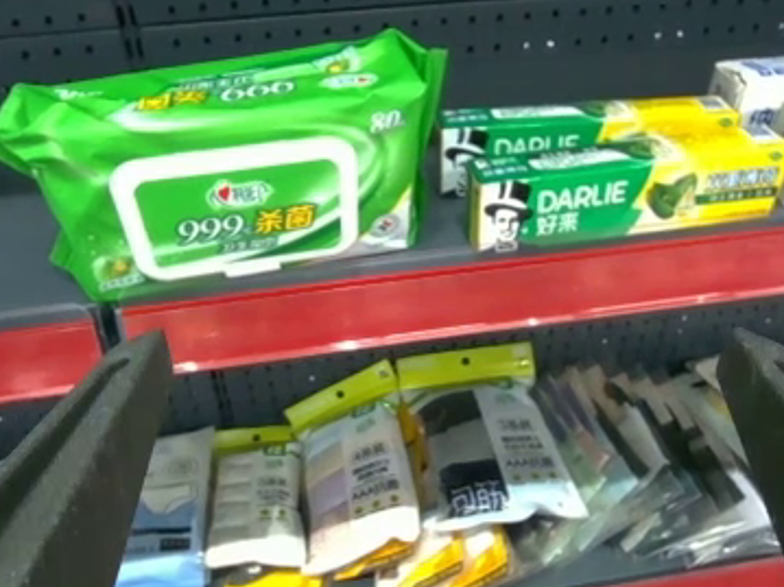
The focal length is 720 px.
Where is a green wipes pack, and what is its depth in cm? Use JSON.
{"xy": [226, 173], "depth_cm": 34.9}
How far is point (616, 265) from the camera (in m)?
0.437
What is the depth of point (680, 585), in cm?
103.1
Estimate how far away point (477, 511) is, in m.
0.828
